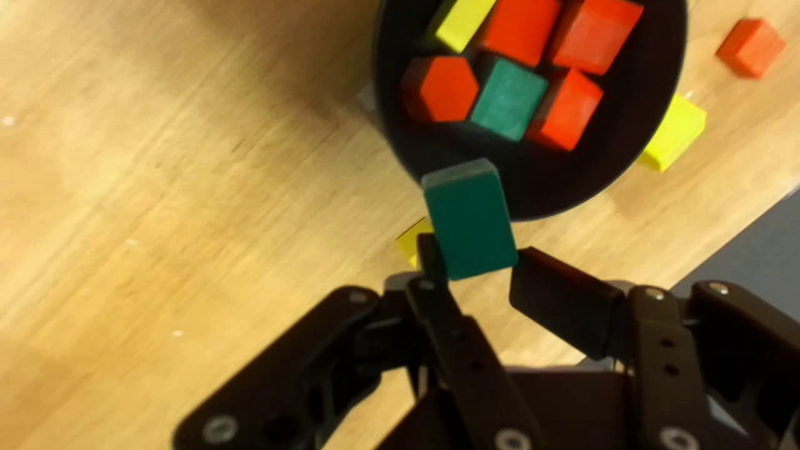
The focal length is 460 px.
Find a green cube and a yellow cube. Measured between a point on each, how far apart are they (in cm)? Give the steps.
Green cube: at (509, 100), depth ≈ 27.0 cm
Yellow cube: at (465, 22), depth ≈ 24.7 cm
Offset across the image ≈ 4.6 cm
Depth offset = 27.0 - 24.7 = 2.3 cm
Distance = √(offset across the image² + depth offset²) = √(4.6² + 2.3²) = 5.1 cm
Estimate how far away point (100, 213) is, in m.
0.278
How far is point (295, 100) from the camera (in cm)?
27.6
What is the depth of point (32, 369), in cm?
30.9
